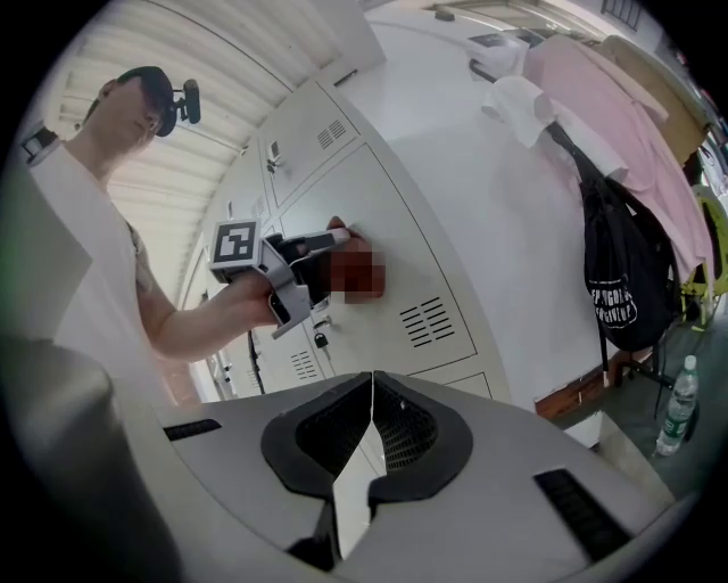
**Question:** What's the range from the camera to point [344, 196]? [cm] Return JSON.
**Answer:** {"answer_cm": 29.7}

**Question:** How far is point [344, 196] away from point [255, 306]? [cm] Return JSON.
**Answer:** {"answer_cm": 24.2}

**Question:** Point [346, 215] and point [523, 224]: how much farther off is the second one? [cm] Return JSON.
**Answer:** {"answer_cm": 20.0}

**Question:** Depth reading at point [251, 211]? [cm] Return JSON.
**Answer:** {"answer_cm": 43.9}

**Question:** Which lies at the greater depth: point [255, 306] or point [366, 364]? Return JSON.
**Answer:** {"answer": "point [366, 364]"}

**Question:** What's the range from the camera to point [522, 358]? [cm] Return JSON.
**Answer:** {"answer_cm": 50.8}

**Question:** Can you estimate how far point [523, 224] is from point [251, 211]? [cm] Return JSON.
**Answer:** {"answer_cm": 94.5}

